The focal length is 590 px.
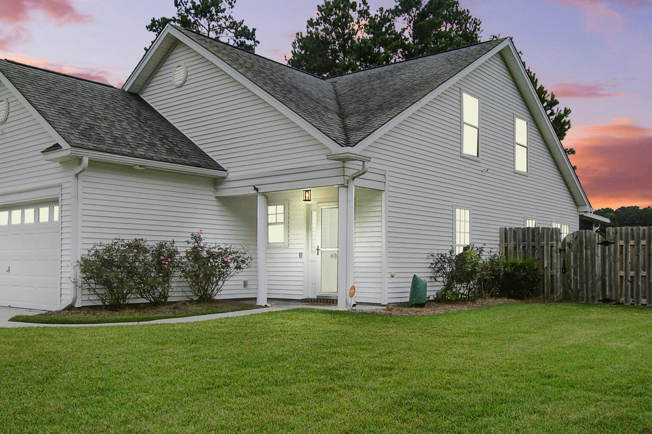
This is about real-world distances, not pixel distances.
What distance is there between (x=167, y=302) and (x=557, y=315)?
864 cm

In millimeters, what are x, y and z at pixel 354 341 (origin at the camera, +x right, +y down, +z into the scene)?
(421, 1775, 8271)

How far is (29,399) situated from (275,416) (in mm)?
2442

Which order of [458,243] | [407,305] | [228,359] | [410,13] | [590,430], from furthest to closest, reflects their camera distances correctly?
1. [410,13]
2. [458,243]
3. [407,305]
4. [228,359]
5. [590,430]

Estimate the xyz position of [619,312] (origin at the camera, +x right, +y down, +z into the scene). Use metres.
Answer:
(6.31, 2.06, 12.34)

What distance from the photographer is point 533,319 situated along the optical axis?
1088 centimetres

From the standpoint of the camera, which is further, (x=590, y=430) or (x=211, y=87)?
(x=211, y=87)

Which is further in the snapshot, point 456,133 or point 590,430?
point 456,133

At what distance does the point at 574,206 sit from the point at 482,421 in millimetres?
19851

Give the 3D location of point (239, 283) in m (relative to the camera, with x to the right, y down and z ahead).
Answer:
(-2.19, 1.73, 15.32)

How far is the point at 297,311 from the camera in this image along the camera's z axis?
11.5 metres

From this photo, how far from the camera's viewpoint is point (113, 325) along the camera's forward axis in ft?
34.6

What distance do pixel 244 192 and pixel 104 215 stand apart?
3215 mm

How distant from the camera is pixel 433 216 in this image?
1472 centimetres

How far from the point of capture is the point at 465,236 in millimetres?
15787

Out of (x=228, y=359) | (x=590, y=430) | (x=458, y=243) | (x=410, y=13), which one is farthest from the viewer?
(x=410, y=13)

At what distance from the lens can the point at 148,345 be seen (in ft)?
26.5

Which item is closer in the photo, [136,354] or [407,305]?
[136,354]

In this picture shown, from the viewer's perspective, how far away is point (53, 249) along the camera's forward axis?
1348 centimetres

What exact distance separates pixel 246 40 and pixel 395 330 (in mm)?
28871

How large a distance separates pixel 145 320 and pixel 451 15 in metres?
27.5

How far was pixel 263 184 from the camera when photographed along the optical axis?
1394cm

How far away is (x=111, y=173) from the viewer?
13430mm
